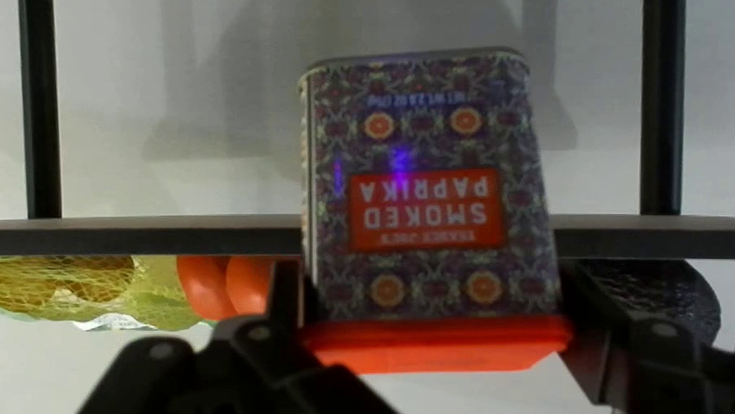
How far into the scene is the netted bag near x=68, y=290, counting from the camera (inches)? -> About 15.1 inches from the camera.
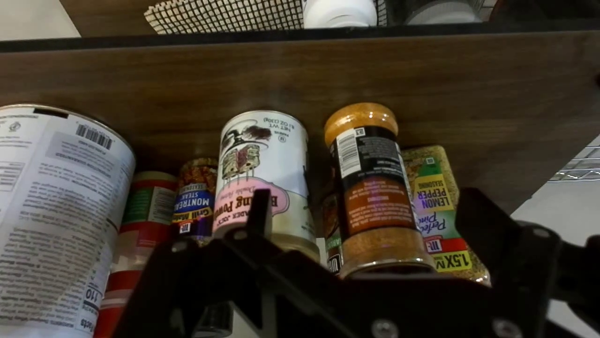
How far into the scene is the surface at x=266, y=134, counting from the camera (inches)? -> About 9.0 inches from the camera.
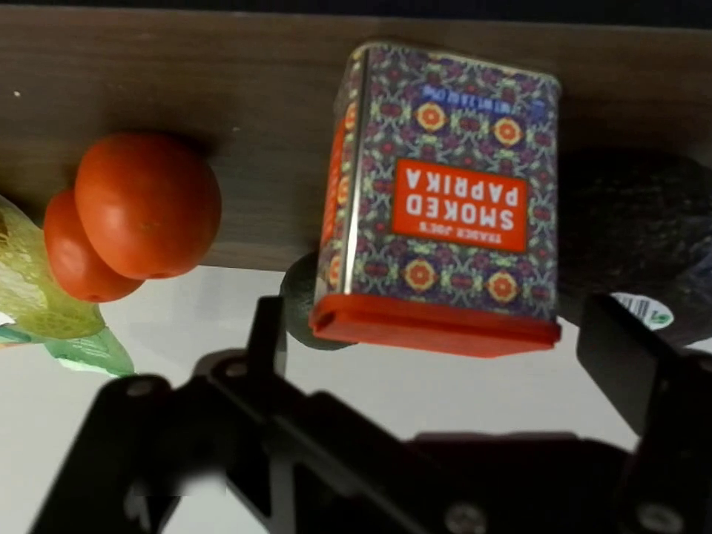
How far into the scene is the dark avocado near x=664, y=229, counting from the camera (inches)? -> About 6.8 inches from the camera.
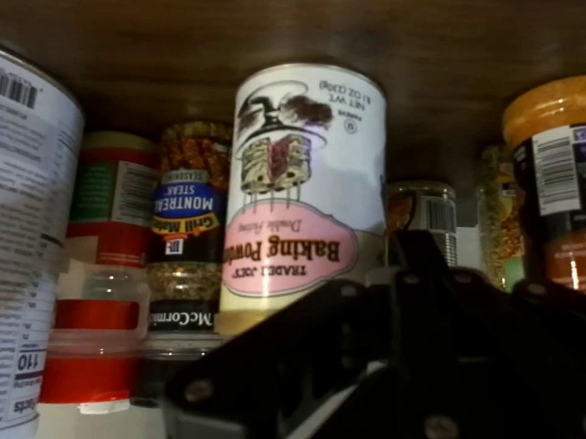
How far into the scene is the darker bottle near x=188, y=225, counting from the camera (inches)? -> About 8.2 inches from the camera.
